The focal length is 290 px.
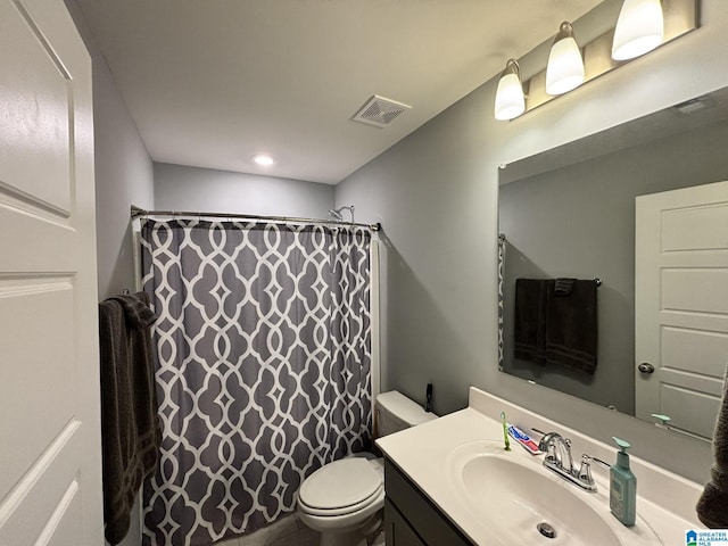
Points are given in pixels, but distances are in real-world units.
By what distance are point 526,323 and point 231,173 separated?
2372mm

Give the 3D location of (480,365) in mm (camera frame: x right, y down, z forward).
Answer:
(540, 430, 1331)

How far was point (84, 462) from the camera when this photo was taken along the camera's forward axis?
0.62 m

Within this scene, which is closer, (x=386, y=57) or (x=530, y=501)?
(x=530, y=501)

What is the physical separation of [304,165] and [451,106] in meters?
1.20

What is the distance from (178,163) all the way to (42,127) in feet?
6.52

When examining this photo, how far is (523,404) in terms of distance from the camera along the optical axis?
115 cm

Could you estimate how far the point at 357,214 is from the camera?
2.36 meters

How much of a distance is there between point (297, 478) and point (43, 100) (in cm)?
202

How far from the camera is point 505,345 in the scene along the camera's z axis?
1.21m

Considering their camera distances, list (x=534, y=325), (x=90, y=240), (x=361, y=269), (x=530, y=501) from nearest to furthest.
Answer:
(x=90, y=240)
(x=530, y=501)
(x=534, y=325)
(x=361, y=269)

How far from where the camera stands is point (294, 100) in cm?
141

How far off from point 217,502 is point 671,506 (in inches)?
75.9

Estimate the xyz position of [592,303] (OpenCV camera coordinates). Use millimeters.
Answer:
(761, 101, 958)

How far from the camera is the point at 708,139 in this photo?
28.7 inches

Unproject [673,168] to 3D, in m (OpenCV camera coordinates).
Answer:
(0.85, -0.29, 0.79)

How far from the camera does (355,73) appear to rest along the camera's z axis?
1.22 metres

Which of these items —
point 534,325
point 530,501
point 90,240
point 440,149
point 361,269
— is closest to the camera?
point 90,240

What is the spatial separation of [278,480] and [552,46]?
2.41 metres

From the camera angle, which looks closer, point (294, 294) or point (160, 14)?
point (160, 14)

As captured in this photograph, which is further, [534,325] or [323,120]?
[323,120]

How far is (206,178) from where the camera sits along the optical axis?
2.31m

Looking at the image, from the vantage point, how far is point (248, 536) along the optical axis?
5.34 feet
